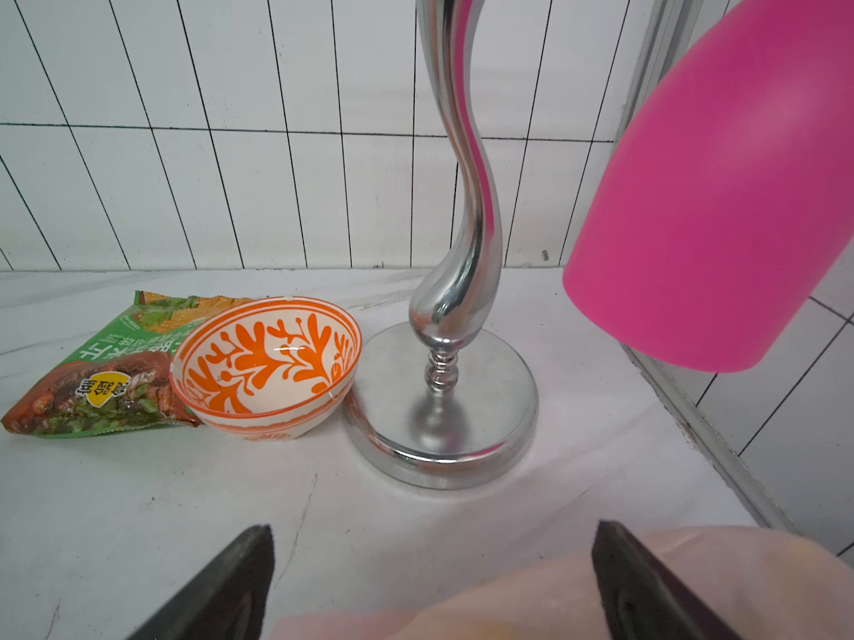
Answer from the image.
Looking at the image, is the green snack packet situated on the gripper's left or right?
Left.
Find the distance between the green snack packet and the camera. No need to be exact.
25 centimeters.
